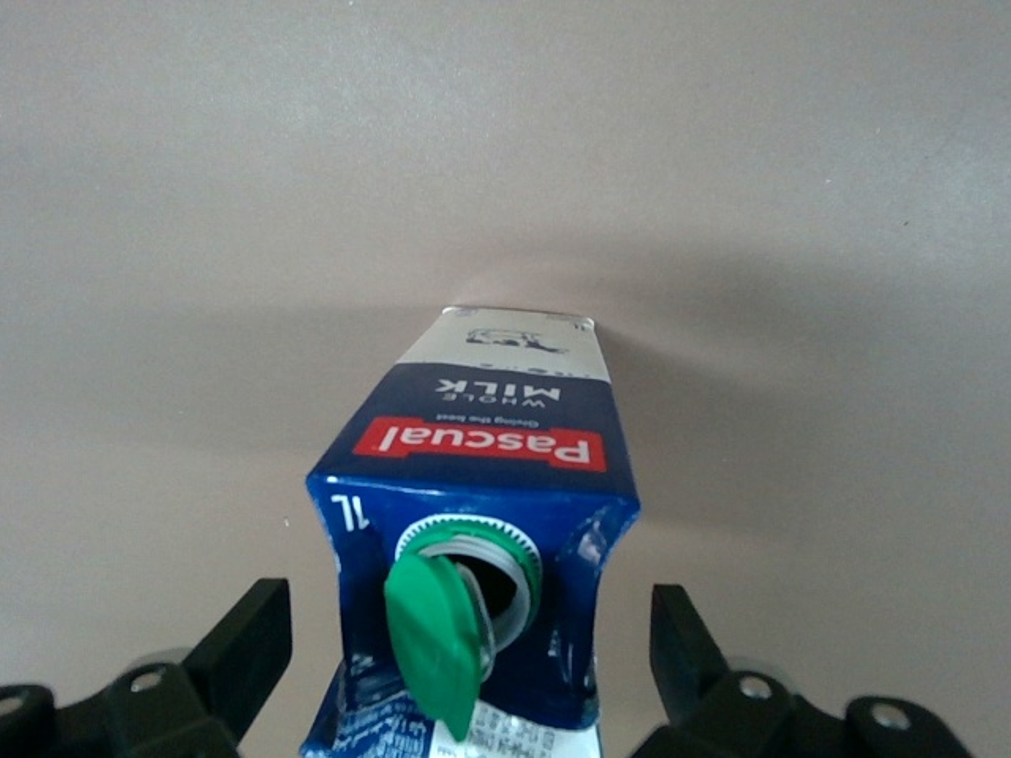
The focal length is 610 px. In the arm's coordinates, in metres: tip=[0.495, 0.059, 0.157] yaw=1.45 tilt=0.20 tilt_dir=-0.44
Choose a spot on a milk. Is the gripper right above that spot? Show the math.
Milk: pixel (474, 520)
Going straight down, the gripper lands at: (472, 617)
Error right in the image: about 0.006 m
Error up in the image: about 0.045 m
Image right, in the arm's axes = (cos(yaw), sin(yaw)) = (cos(1.45), sin(1.45)) = (0.121, 0.993)
Image up, in the arm's axes = (-sin(yaw), cos(yaw)) = (-0.993, 0.121)
Move = error right * image right + error up * image up = 0.006 * (0.121, 0.993) + 0.045 * (-0.993, 0.121) = (-0.044, 0.011) m
Goal = tip + move = (0.495, 0.059) + (-0.044, 0.011) = (0.451, 0.070) m
Length of the move = sqrt((-0.044)^2 + 0.011^2) = 0.045 m
Lined up (within 0.02 m)? 0.045 >= 0.02, so no
